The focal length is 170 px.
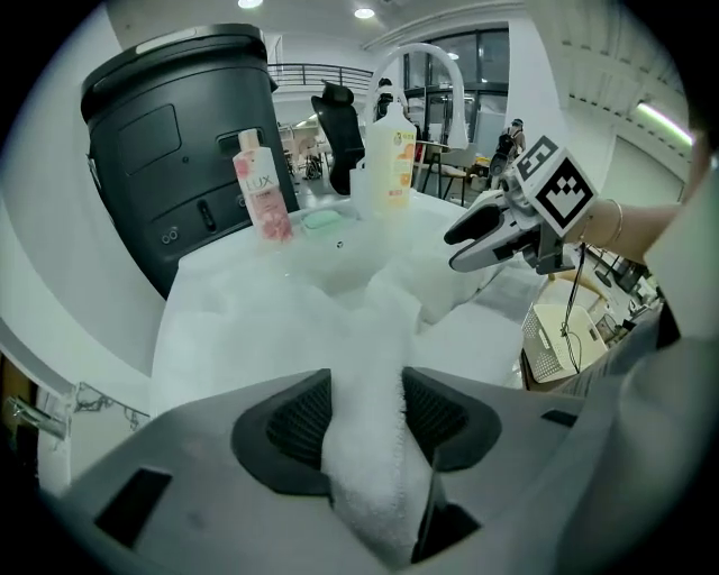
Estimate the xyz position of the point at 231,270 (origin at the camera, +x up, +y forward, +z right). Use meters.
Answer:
(0.033, 0.269, -0.245)

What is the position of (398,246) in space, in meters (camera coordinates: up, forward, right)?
(0.101, 0.404, 0.083)

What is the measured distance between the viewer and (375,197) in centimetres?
38.5

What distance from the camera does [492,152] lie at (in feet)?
9.303

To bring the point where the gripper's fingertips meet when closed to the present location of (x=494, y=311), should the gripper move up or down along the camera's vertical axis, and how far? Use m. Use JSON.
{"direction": "up", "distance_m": 0.023}

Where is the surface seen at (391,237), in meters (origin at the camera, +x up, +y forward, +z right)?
(0.125, 0.410, 0.068)

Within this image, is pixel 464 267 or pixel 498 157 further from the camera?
pixel 498 157

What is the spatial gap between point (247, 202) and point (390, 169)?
1.003 ft

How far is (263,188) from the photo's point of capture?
23.7 cm

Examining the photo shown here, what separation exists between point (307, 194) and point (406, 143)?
279.6 cm

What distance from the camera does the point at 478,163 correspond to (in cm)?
304.6

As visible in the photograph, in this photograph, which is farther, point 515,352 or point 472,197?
point 472,197

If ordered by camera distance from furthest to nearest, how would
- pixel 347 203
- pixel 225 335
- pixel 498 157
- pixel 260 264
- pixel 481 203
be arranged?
1. pixel 498 157
2. pixel 347 203
3. pixel 260 264
4. pixel 481 203
5. pixel 225 335

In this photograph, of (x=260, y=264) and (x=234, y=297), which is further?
(x=260, y=264)

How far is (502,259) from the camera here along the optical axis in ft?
0.560

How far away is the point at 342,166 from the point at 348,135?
347 millimetres

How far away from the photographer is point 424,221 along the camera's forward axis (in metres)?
0.427

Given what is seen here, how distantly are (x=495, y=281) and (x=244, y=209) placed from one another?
597 millimetres

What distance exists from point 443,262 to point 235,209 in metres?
0.522

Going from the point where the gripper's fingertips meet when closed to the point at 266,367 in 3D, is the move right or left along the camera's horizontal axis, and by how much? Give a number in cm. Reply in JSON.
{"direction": "left", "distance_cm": 10.7}

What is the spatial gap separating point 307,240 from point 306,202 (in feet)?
7.852

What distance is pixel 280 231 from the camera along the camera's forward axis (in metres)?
0.302

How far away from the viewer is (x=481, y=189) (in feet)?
9.223

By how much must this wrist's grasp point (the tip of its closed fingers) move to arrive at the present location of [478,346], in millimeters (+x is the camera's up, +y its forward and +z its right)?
(-5, 35, 104)

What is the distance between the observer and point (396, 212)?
425 mm

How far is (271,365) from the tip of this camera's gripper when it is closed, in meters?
0.114

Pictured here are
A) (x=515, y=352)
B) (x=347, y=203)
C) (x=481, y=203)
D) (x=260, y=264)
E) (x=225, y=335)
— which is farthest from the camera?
(x=347, y=203)
